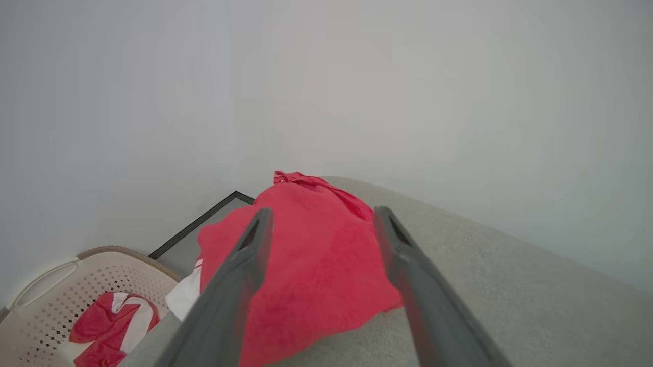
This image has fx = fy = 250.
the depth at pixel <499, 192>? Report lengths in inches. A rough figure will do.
19

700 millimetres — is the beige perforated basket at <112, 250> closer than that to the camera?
Yes

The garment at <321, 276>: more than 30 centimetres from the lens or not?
No

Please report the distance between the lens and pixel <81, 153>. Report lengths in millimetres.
401

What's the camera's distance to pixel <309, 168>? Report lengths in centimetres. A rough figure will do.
65

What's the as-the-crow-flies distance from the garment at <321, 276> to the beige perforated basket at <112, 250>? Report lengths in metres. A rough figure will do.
0.49

